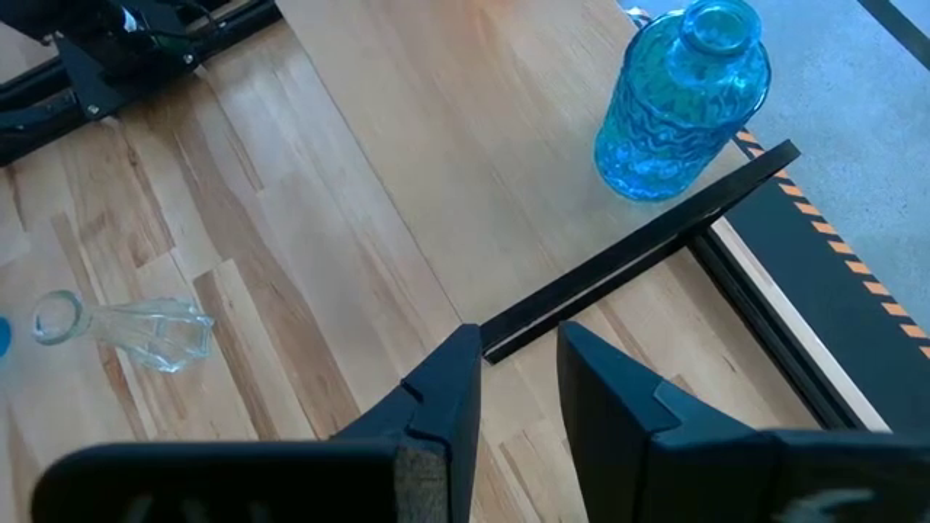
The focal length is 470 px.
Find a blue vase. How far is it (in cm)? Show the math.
Location: (680, 100)
Edge pixels: (626, 48), (729, 140)
Span in pixels = √((729 − 626)² + (140 − 48)²) = 138 px
Physical span ≈ 6.2 cm
Depth = focal length × physical span / span in pixels = 470 × 6.2 / 138 = 21.1 cm
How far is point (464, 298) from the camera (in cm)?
27.4
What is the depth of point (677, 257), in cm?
41.8
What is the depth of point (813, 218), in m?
1.239
